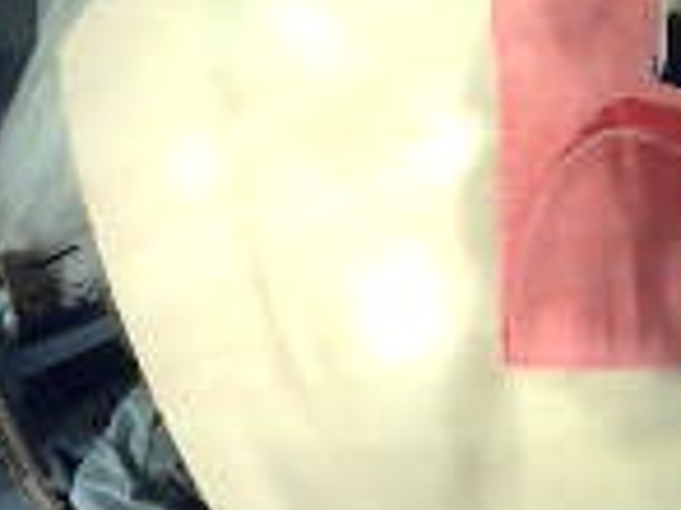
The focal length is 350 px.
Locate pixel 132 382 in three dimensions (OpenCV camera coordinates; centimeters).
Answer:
(-112.6, 66.6, 159.4)

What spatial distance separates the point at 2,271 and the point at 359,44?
2.54 m

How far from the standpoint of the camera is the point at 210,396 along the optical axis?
23.7 cm

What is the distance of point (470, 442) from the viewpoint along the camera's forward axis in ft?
0.52

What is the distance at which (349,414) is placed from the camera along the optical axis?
187mm

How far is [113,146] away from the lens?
0.768 ft

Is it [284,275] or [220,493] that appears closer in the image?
[284,275]

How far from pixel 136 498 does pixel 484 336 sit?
90.9 centimetres

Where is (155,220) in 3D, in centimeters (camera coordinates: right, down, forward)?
(-13.0, -2.7, 22.6)

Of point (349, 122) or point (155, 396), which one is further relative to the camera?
point (155, 396)

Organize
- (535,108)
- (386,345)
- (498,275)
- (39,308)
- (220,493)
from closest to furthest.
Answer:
(535,108), (498,275), (386,345), (220,493), (39,308)

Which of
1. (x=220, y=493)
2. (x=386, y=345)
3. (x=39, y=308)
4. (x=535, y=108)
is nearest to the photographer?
(x=535, y=108)

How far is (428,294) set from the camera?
157mm

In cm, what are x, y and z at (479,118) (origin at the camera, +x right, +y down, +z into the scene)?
(5.7, -5.7, 13.6)

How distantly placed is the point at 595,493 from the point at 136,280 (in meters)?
0.34

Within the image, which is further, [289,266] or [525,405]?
[289,266]

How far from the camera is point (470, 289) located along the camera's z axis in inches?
5.88

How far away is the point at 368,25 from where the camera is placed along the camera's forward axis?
0.480ft

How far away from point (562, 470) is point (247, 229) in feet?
0.71

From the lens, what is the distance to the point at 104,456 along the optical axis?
64.6 cm

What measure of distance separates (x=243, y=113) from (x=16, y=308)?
2.44m

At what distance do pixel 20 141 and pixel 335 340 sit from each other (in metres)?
2.89

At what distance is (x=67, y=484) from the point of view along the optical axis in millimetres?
1135
